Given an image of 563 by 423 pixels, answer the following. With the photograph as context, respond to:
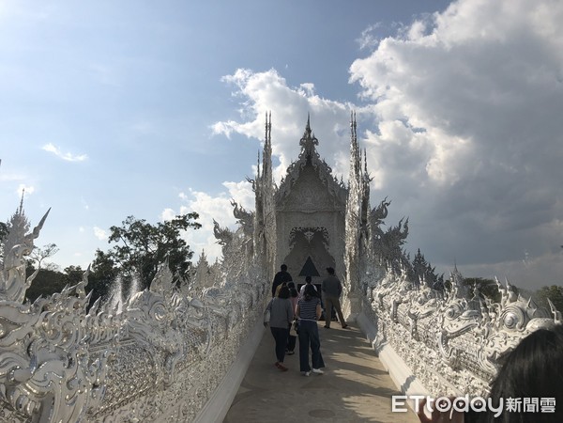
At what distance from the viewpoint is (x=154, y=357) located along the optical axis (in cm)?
242

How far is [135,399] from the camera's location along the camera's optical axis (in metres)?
2.17

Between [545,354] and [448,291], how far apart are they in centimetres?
325

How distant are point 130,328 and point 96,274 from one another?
2354cm

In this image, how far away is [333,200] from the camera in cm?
1372

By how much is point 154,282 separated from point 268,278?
298 inches

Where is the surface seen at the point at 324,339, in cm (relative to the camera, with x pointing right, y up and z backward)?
(71, -214, -714)

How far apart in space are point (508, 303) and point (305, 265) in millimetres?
12162

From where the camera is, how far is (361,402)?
429 centimetres

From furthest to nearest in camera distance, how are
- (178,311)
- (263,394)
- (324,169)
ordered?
(324,169) > (263,394) > (178,311)

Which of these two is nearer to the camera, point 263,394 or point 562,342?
point 562,342

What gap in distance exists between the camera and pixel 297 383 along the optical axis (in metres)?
4.97

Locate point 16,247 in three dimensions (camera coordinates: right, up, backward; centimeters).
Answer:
(-103, -14, -166)

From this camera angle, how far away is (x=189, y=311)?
11.1 feet

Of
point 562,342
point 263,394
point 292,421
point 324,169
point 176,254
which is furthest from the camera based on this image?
point 176,254

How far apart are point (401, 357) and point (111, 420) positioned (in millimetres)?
4001

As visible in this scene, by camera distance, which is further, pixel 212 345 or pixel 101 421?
pixel 212 345

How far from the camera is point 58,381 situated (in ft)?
5.00

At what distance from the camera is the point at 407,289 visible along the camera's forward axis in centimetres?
560

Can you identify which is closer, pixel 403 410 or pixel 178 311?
pixel 178 311

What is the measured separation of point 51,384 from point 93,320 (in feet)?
2.10

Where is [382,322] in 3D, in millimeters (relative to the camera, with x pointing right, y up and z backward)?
(1518, -1673, -6438)

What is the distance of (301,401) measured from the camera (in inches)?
171
